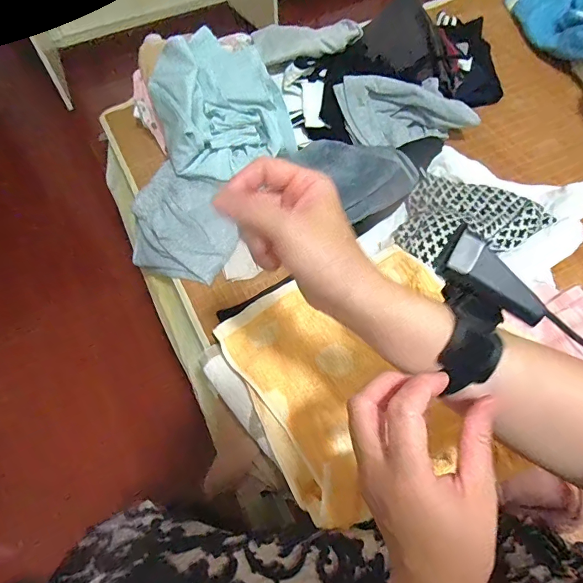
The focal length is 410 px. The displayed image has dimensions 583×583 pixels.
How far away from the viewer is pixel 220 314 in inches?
24.80

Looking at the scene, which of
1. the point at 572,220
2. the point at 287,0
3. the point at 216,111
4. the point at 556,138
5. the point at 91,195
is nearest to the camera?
the point at 572,220

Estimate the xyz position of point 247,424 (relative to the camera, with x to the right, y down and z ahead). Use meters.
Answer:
(-0.050, 0.153, 0.476)

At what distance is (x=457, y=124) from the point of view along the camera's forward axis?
763 mm

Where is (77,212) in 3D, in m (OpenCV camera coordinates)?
(-0.876, -0.322, 1.693)

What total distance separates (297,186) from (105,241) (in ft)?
5.449

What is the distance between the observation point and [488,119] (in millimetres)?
853

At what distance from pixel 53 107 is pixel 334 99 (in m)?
1.239

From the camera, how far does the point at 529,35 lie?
3.297ft

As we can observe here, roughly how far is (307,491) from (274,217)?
29.6cm

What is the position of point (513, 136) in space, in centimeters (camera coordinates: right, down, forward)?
(44.3, -30.9, 82.6)

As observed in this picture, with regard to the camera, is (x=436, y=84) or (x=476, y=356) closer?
(x=476, y=356)

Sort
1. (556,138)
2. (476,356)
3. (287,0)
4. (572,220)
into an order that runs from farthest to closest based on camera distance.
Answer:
(287,0) → (556,138) → (572,220) → (476,356)

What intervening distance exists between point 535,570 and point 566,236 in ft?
1.584

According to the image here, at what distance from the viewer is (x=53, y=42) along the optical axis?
64.45 inches

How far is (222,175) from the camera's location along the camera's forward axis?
0.712 meters

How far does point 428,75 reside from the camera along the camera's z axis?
0.805 m

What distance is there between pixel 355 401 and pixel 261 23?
2.066 meters

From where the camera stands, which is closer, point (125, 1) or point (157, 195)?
point (157, 195)

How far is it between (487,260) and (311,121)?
1.874 ft

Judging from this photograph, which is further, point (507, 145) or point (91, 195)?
point (91, 195)

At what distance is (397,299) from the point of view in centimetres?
27.1

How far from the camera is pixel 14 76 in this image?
1.424m
